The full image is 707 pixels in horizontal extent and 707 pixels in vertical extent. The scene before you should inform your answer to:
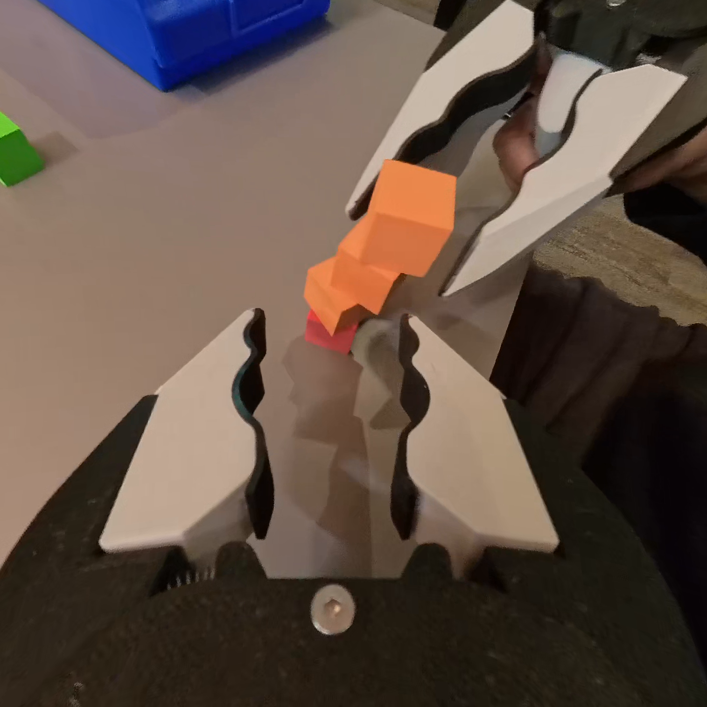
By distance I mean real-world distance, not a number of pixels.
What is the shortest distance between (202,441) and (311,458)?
10.6 centimetres

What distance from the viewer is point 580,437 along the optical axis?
0.26 metres

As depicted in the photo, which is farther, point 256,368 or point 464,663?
point 256,368

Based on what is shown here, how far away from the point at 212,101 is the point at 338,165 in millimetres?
107

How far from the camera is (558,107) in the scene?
165 mm

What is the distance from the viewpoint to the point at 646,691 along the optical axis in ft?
0.16

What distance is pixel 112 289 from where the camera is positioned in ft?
0.65

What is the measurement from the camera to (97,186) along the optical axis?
22.4 cm

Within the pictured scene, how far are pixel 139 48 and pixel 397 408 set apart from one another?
28.5cm

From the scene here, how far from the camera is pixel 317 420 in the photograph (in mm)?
188

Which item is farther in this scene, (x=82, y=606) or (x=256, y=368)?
(x=256, y=368)

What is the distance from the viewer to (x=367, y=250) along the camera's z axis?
0.13 m

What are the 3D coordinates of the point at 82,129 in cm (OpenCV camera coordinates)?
(-17.9, -14.8, 24.1)

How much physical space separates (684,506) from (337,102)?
34.0 cm

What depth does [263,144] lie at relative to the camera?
0.26 m

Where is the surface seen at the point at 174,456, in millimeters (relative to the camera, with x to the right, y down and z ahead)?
(-37, 21, 75)

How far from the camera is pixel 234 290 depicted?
0.21 meters

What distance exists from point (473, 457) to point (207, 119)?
29.3 cm

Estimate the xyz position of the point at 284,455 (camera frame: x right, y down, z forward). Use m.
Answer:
(-0.033, 0.048, 0.178)
